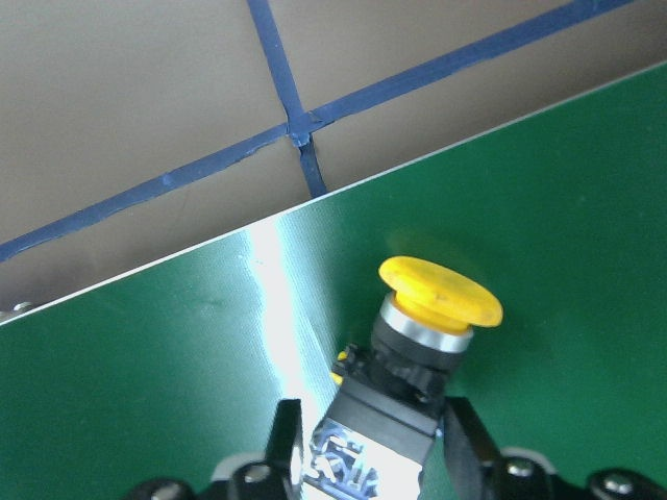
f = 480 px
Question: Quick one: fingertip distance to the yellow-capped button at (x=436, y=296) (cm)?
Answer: 5.0 centimeters

